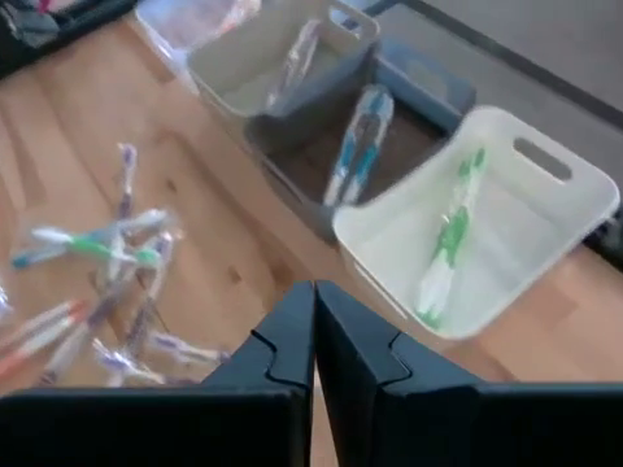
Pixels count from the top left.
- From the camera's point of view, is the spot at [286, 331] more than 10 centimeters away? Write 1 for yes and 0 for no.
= 0
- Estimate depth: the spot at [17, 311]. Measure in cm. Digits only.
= 41.7
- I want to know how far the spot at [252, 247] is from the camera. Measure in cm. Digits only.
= 43.4
